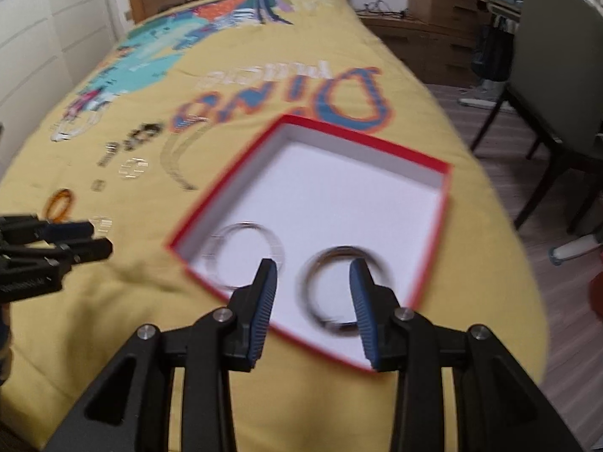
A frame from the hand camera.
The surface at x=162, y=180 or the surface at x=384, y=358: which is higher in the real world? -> surface at x=384, y=358
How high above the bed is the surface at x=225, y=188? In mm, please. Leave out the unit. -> 17
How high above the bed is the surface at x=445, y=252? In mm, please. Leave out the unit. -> 0
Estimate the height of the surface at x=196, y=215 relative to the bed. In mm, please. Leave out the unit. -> 21
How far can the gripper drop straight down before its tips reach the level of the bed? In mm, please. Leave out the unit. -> 85
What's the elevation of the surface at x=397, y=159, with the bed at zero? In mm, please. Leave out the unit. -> 26
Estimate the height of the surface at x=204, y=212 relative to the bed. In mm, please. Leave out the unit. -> 16
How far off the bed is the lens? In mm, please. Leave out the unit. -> 208
